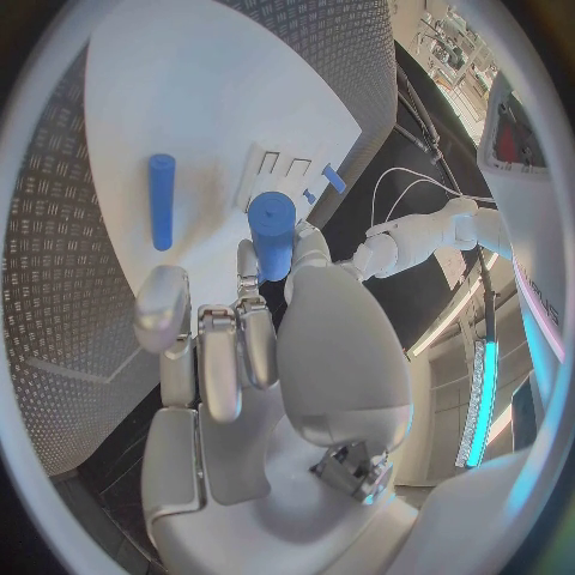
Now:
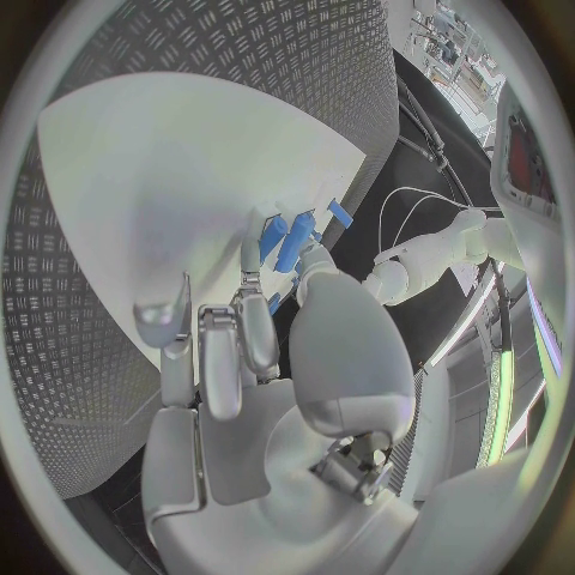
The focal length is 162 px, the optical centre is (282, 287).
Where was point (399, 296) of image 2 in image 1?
[388, 268]
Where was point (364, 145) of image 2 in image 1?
[361, 120]
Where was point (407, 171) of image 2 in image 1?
[402, 159]
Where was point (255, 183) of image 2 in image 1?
[261, 119]
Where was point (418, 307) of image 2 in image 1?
[405, 293]
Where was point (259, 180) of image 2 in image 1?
[264, 117]
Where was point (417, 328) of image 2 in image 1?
[403, 314]
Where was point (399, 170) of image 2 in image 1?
[394, 156]
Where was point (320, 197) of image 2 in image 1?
[317, 154]
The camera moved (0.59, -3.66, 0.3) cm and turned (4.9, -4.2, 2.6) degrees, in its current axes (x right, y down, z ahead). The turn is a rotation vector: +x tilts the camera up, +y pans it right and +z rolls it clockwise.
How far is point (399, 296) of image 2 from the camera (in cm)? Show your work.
Match in image 1: (388, 268)
Lens distortion: too large to triangulate
Depth: about 31.4 cm
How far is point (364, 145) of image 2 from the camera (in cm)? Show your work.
Match in image 1: (361, 120)
Lens distortion: too large to triangulate
Depth: about 22.3 cm
